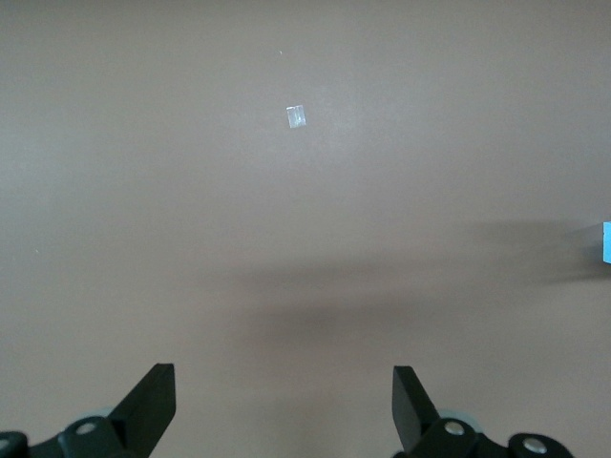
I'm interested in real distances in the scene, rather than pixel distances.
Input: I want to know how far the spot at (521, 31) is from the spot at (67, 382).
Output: approx. 35.8 inches
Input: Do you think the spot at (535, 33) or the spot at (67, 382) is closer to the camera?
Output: the spot at (535, 33)
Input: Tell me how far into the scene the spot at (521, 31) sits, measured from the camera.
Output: approx. 19.9 inches
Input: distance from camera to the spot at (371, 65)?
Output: approx. 20.7 inches
